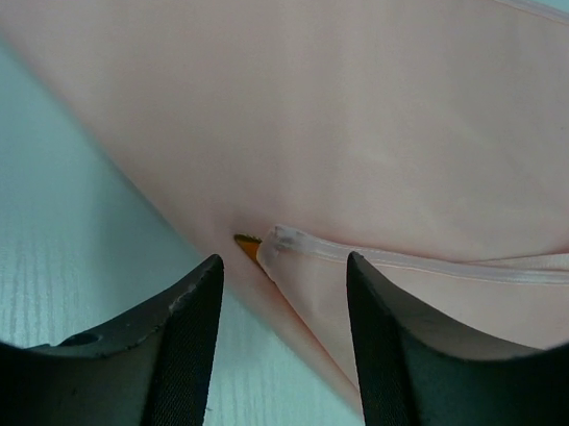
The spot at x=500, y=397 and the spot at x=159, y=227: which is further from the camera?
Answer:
The spot at x=159, y=227
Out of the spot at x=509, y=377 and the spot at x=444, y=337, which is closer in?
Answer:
The spot at x=509, y=377
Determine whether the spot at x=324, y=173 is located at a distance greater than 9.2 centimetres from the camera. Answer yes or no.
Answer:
Yes
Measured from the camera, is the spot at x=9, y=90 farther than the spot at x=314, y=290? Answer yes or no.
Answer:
No
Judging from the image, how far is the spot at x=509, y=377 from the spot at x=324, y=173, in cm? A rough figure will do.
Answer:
15 centimetres
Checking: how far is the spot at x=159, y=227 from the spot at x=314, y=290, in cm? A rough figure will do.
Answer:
7 centimetres
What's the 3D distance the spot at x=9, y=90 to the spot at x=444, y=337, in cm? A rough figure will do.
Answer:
16 centimetres
